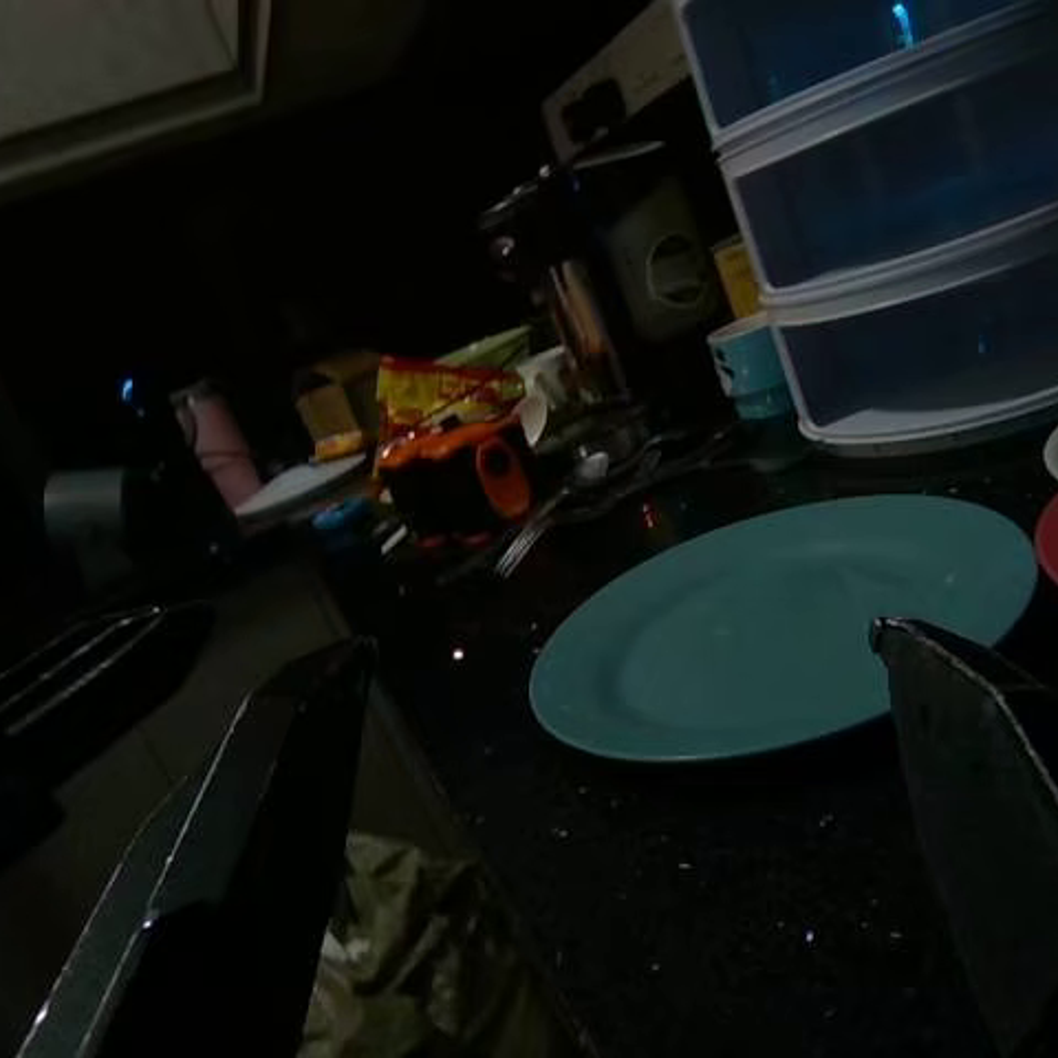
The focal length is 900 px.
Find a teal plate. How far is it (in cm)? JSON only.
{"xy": [724, 649], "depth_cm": 39.7}
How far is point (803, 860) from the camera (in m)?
0.256
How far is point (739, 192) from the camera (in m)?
0.580
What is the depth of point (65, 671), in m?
0.279
